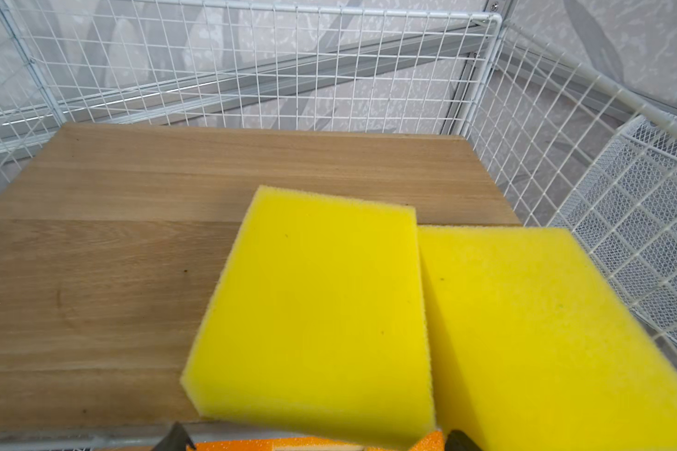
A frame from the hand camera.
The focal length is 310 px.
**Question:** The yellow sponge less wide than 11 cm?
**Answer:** yes

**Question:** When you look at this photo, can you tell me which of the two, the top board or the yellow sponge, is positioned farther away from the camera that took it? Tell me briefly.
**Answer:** The top board lies farther out.

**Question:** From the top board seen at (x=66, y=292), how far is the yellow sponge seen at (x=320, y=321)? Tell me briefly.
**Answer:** Straight line: 11.4 cm.

